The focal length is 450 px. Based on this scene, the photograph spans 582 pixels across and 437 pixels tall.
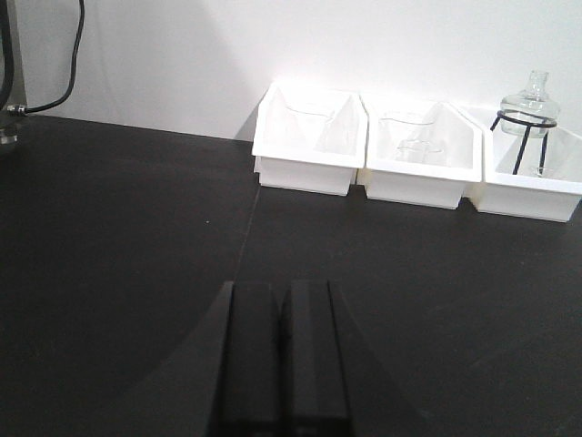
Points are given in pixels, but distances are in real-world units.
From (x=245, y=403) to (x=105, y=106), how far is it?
2.810 feet

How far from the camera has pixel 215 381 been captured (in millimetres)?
75

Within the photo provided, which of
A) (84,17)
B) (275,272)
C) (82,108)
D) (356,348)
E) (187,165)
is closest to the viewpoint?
(356,348)

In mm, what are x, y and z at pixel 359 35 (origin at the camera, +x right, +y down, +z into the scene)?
(136, -277, 763)

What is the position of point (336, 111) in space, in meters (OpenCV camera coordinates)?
(0.100, -0.154, 0.793)

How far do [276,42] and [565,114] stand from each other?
52.0 centimetres

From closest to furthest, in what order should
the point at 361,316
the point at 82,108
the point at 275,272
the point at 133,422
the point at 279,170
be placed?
the point at 133,422, the point at 361,316, the point at 275,272, the point at 279,170, the point at 82,108

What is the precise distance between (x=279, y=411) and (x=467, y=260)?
0.499 m

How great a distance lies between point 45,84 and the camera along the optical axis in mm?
828

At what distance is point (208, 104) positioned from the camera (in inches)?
32.77

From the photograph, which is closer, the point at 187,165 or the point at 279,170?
the point at 279,170

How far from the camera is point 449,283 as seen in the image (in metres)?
0.475

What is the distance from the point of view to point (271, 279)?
0.449 m

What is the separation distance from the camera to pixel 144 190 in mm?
605

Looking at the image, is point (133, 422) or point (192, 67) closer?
point (133, 422)

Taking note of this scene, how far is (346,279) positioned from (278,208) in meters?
0.168

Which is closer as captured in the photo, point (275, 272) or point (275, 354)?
point (275, 354)

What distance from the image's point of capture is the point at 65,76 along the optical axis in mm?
821

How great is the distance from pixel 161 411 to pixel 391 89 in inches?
31.41

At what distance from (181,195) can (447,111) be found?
18.20 inches

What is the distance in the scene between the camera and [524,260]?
0.536 meters

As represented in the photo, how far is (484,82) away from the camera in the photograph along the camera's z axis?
2.571ft

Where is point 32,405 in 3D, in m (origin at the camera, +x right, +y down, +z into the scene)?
(-0.159, 0.134, 0.293)
